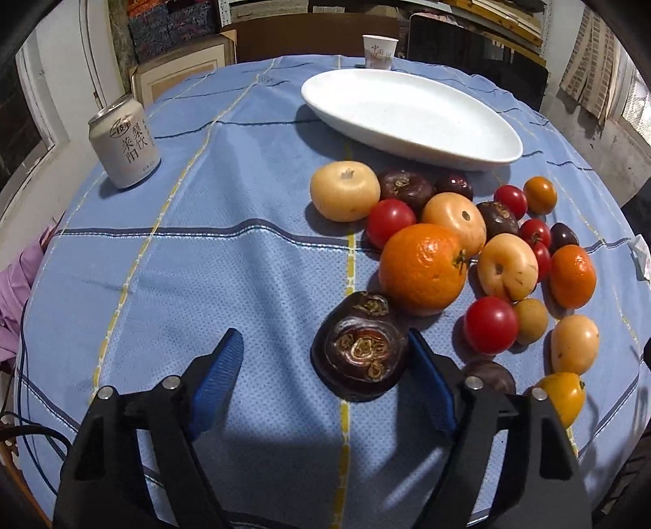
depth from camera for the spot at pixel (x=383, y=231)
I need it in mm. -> 134 millimetres from the camera.
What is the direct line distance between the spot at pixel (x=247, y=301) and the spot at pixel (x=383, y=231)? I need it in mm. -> Looks like 83 millimetres.
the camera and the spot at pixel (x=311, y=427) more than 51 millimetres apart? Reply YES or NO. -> YES.
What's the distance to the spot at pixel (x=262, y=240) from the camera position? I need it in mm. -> Estimated at 144 millimetres.
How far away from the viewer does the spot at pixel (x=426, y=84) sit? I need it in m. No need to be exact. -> Close to 0.27 metres.
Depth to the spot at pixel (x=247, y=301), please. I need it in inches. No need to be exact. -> 5 inches, roughly.
